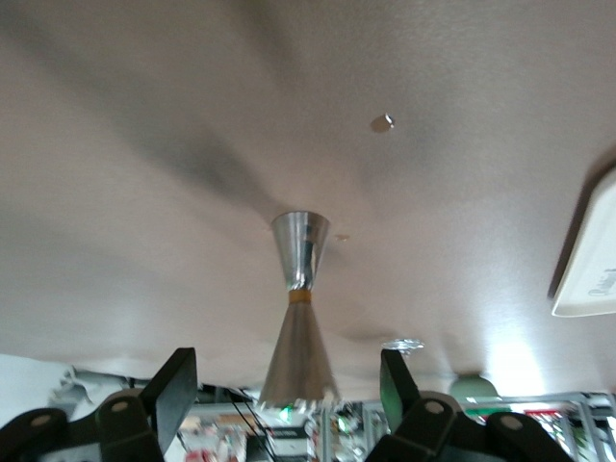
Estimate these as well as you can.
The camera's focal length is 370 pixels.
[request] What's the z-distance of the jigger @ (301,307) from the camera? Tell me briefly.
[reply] From where the picture was taken, the jigger @ (301,307) is about 0.225 meters away.
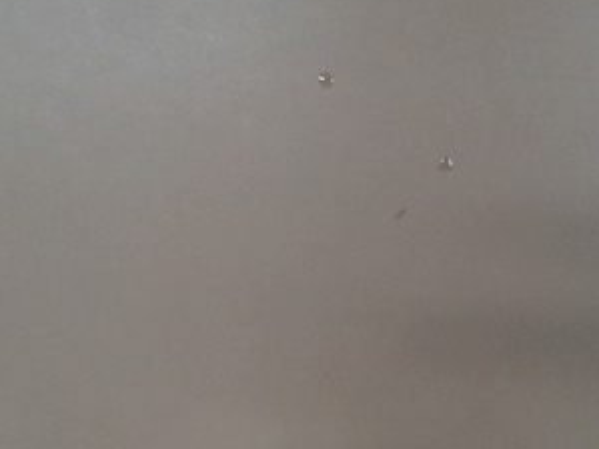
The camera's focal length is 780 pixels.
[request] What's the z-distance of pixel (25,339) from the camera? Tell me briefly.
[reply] From where the picture was taken, pixel (25,339) is about 0.648 meters away.
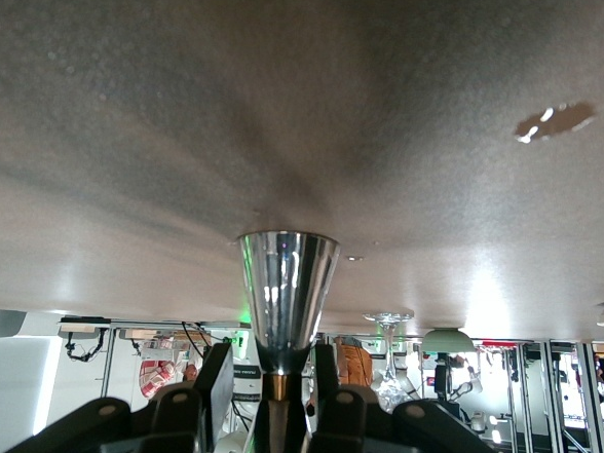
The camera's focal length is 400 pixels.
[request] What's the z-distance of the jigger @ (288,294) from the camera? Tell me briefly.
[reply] From where the picture was taken, the jigger @ (288,294) is about 0.144 meters away.
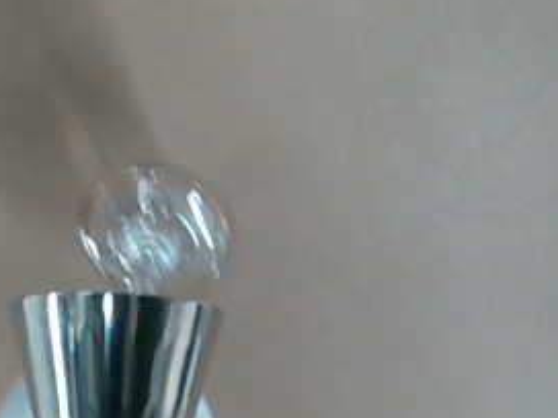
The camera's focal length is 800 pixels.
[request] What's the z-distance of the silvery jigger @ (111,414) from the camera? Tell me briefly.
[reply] From where the picture was taken, the silvery jigger @ (111,414) is about 0.130 meters away.
